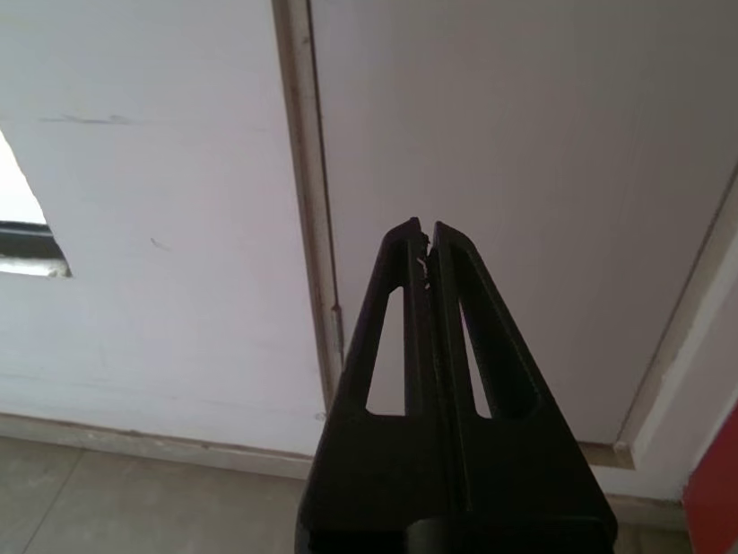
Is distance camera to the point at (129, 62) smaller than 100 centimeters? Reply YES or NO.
YES.

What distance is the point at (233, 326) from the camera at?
About 97.6 centimeters.

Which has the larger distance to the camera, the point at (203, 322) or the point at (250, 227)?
The point at (203, 322).

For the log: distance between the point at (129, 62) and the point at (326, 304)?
About 45.0 centimeters.

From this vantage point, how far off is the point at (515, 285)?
About 84.8 centimeters.

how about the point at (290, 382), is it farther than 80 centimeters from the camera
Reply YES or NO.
YES.

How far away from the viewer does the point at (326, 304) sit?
About 94.3 centimeters.

